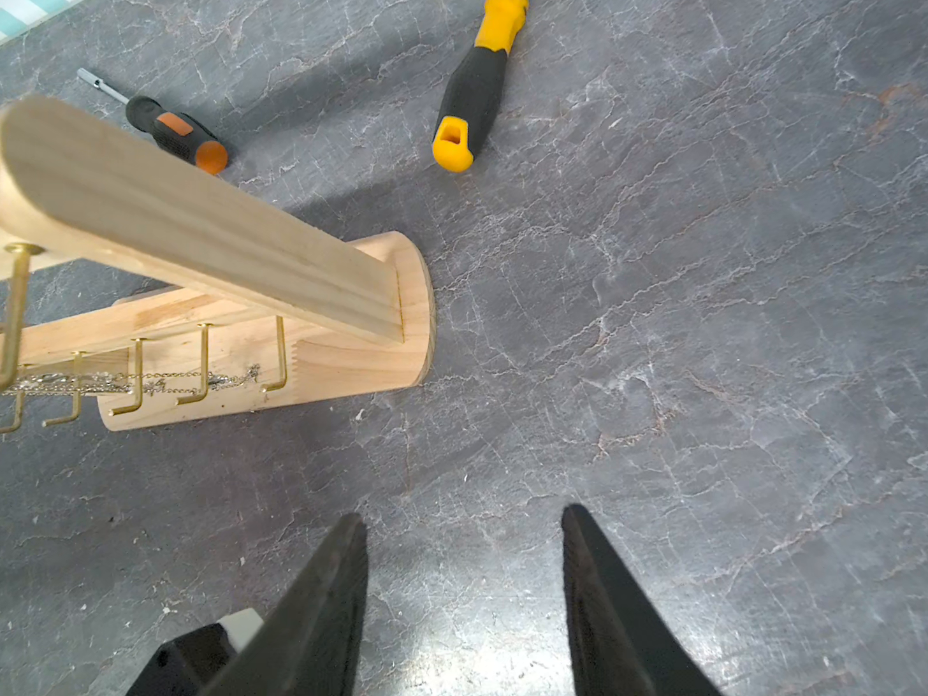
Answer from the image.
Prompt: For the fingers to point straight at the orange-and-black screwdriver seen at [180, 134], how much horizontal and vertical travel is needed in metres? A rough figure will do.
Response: Left 0.20 metres; up 0.05 metres

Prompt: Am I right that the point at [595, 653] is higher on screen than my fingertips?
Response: No

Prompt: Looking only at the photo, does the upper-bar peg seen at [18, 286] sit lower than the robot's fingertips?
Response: No

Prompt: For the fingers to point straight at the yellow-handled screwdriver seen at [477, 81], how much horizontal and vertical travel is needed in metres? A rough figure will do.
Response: Right 0.01 metres; up 0.08 metres

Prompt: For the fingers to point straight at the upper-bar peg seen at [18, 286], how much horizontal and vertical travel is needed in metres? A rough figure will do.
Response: Left 0.11 metres; up 0.04 metres

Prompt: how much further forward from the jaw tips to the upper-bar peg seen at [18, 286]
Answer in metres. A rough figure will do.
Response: Approximately 0.03 metres

